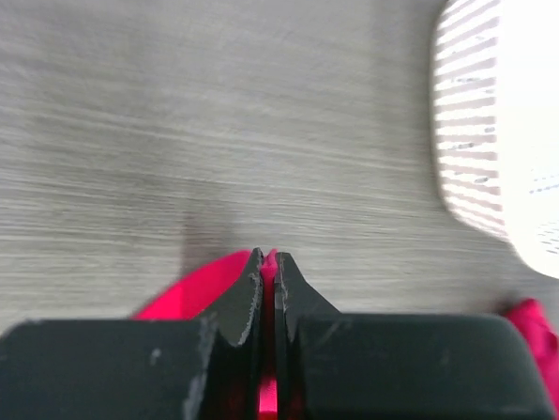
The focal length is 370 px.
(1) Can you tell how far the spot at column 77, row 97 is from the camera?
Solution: 20.5cm
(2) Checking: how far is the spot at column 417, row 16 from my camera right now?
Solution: 28.3cm
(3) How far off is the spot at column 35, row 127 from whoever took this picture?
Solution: 19.9cm
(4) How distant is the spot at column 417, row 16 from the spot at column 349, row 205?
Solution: 15.5cm
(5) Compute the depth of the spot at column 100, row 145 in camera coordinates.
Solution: 21.2cm
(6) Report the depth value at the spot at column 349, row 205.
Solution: 28.1cm
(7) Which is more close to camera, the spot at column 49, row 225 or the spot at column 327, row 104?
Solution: The spot at column 49, row 225
